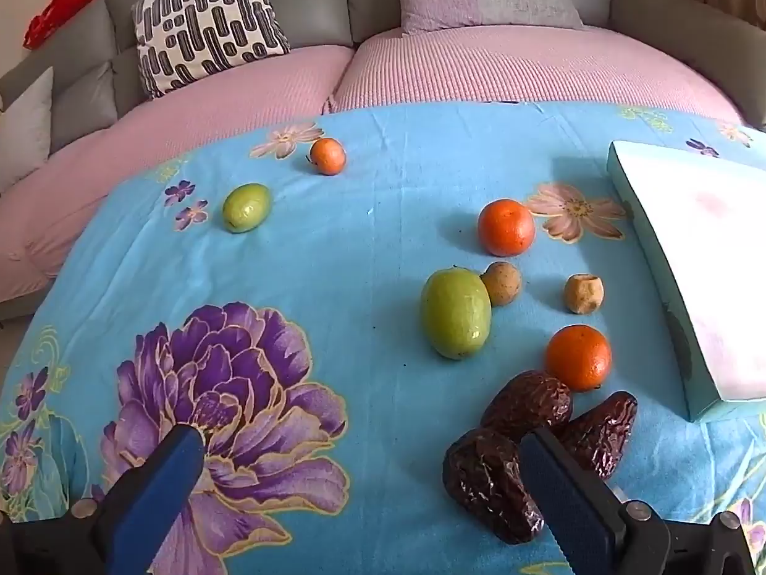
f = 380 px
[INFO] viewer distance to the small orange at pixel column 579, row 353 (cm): 16.3
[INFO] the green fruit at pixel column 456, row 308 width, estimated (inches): 1.5
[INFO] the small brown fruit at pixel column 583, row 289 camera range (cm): 19.0
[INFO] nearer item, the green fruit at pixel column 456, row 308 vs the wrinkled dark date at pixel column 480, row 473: wrinkled dark date
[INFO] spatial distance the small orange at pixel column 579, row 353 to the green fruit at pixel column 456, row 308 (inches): 2.7
